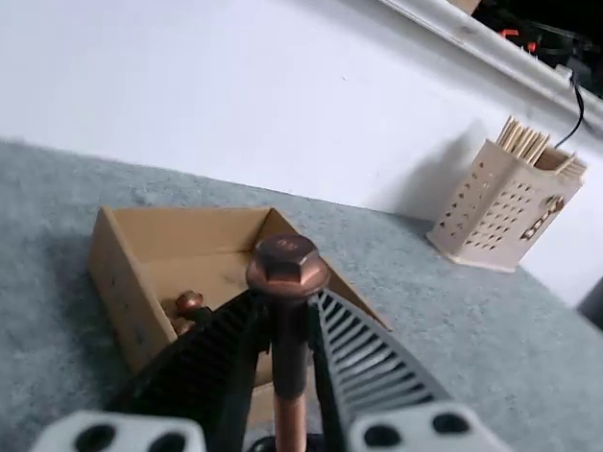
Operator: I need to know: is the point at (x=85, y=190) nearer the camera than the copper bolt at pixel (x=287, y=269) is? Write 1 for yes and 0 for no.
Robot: 0
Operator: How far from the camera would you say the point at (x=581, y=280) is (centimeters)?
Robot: I'd estimate 106.3 cm.
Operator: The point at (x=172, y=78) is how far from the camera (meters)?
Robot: Roughly 0.426 m from the viewpoint.
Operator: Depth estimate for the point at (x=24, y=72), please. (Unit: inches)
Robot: About 14.7 in from the camera.
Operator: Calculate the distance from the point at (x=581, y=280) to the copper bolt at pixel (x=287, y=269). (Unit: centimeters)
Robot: About 118.8 cm.
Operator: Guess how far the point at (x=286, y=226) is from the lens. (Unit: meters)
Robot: Roughly 0.380 m.
